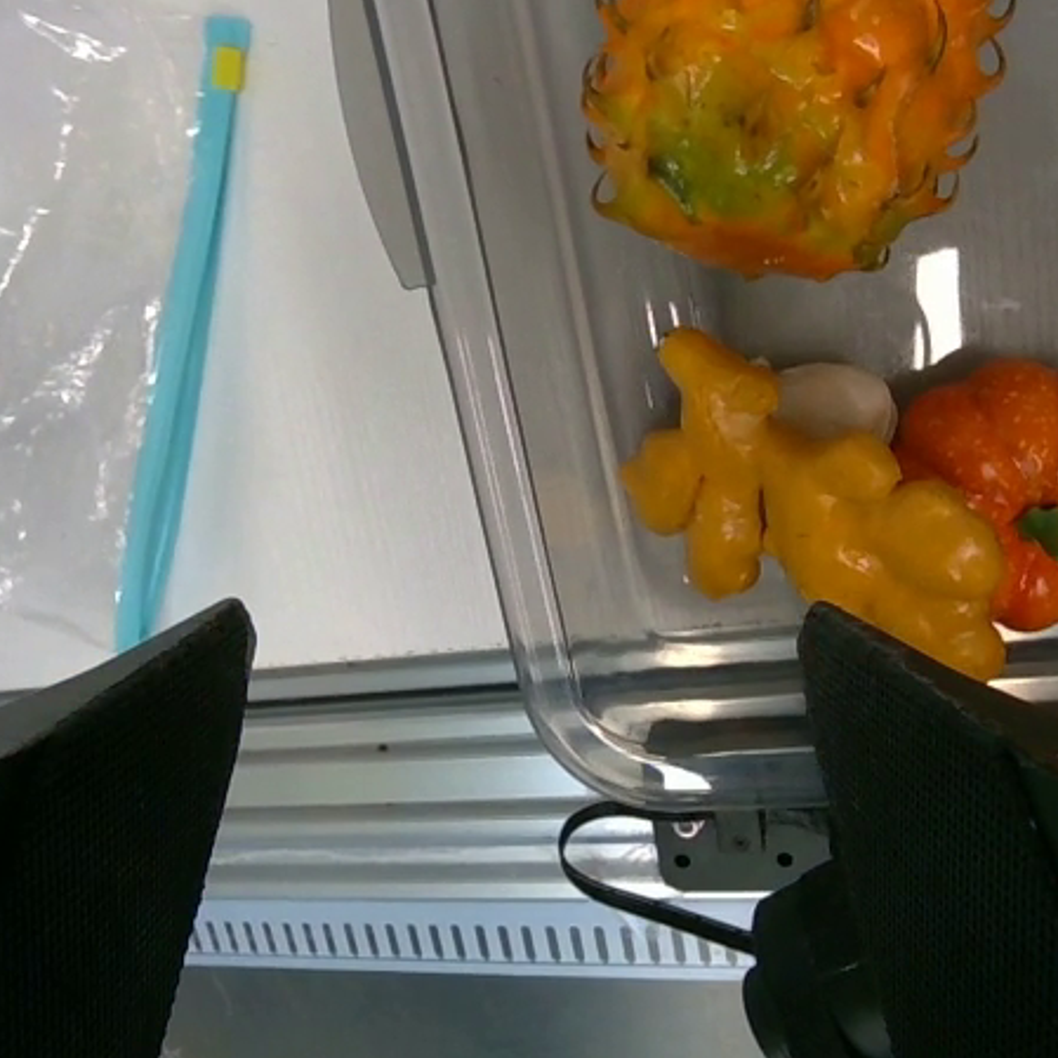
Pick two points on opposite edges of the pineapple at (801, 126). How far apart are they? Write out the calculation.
Real size ~ 9.3 cm
Endpoints: (592, 126), (974, 126)
Apparent size = 974 - 592 = 382 px
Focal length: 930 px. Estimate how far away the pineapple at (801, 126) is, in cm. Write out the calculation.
Distance from the camera = focal length * real size / apparent size = 930 * 9.3 / 382 = 22.6 cm
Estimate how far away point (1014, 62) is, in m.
0.28
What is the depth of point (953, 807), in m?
0.10
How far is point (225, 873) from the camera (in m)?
0.44
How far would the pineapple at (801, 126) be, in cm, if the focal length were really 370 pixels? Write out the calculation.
Distance from the camera = focal length * real size / apparent size = 370 * 9.3 / 382 = 9.0 cm
